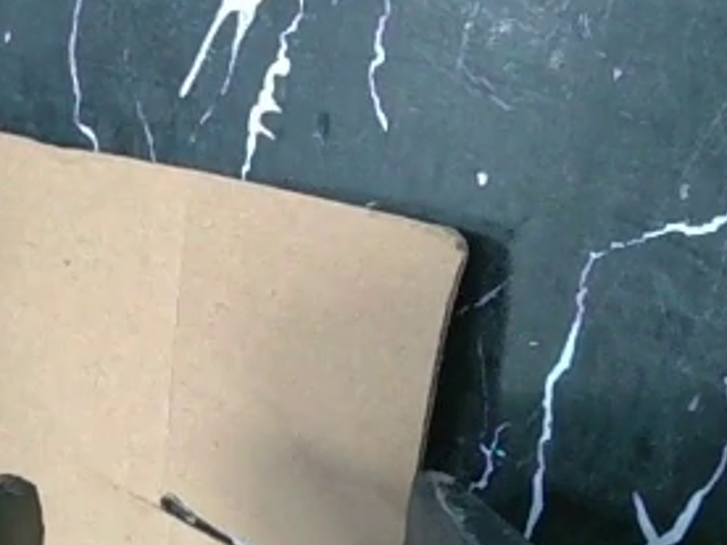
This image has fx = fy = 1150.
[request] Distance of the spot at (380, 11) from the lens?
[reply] 162 millimeters
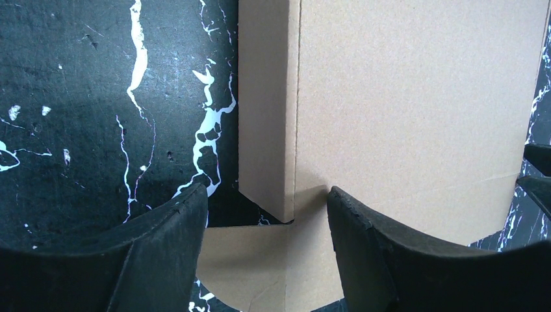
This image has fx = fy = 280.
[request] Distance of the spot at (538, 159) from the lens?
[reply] 294 millimeters
